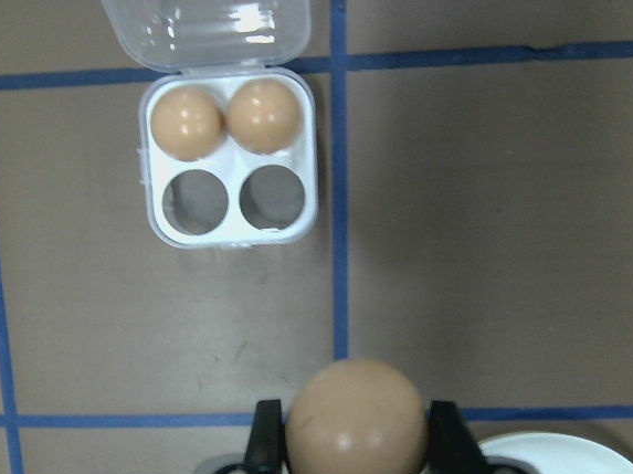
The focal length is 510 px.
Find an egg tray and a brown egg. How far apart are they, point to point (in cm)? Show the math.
Egg tray: at (230, 165), depth ≈ 30.7 cm
Brown egg: at (264, 115), depth ≈ 27.9 cm
Gap across the image ≈ 3.2 cm
Depth gap = 30.7 - 27.9 = 2.8 cm
Straight-line distance = √(gap across the image² + depth gap²) = √(3.2² + 2.8²) = 4.3 cm
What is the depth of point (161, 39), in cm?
32.1
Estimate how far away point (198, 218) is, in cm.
33.6
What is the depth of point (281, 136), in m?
0.29
